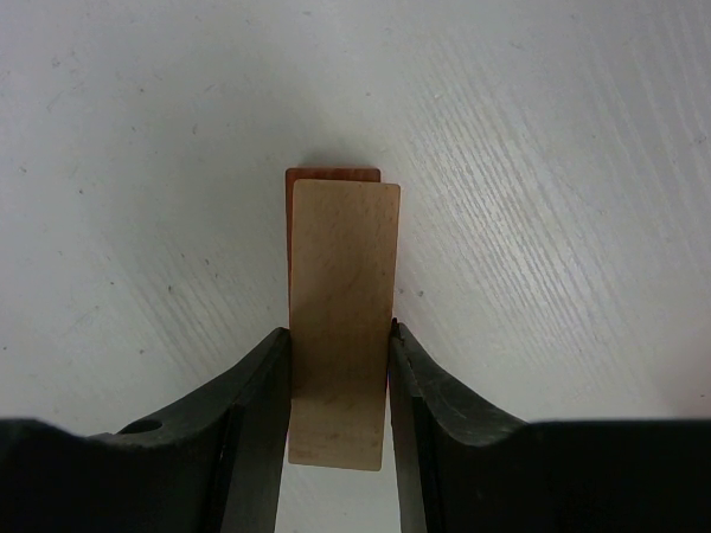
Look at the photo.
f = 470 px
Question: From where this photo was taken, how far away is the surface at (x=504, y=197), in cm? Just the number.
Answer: 15.6

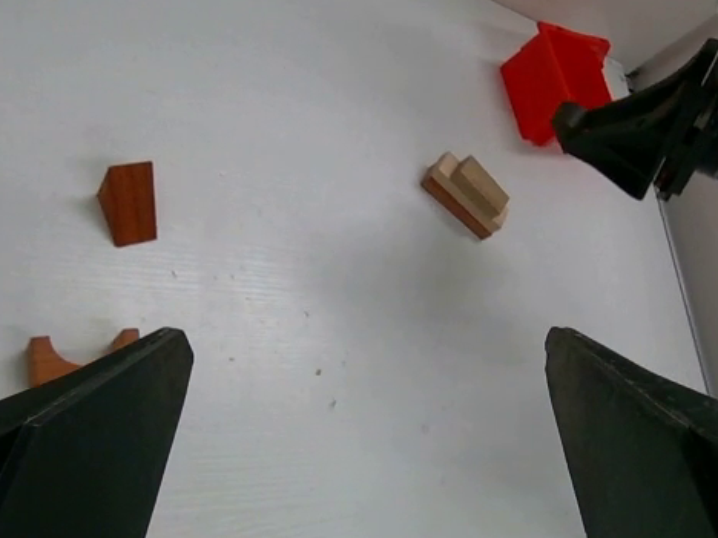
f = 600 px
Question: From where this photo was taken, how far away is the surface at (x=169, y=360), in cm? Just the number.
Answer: 14.1

